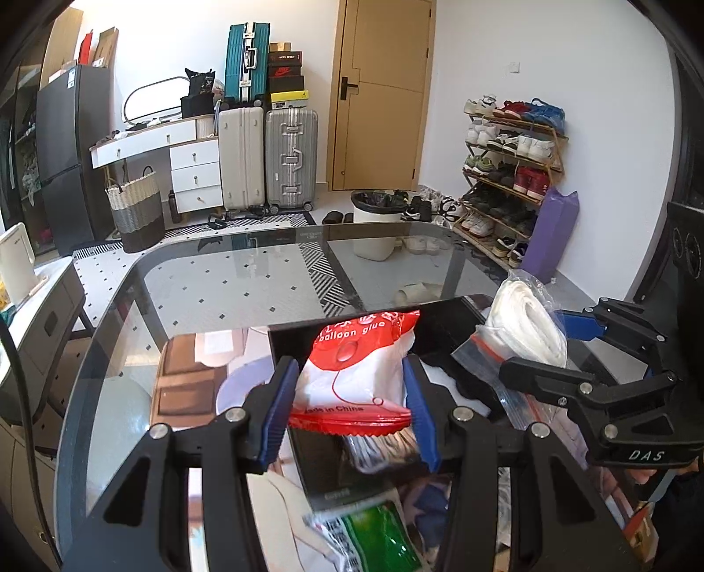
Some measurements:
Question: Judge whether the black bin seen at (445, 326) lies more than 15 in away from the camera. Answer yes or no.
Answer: No

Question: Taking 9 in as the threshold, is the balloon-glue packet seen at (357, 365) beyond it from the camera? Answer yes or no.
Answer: No

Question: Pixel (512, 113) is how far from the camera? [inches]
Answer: 41.6 in

